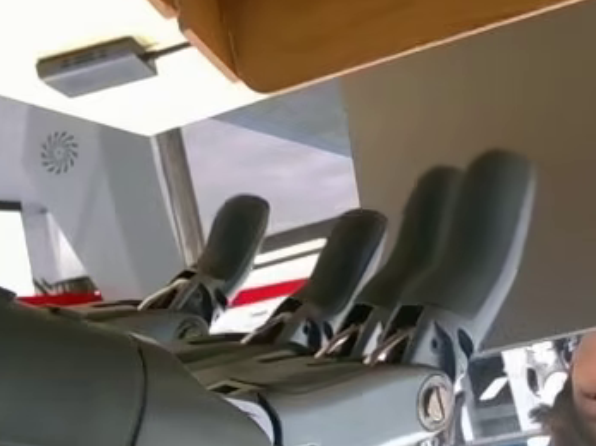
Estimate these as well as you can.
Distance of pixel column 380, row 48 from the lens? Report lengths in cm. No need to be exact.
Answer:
23 cm
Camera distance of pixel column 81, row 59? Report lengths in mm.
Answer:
538 mm
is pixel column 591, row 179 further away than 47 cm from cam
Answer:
no
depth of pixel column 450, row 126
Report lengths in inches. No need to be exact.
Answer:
16 in
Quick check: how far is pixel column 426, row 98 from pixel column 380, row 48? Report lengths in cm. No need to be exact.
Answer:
19 cm
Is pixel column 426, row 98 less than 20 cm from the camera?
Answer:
no
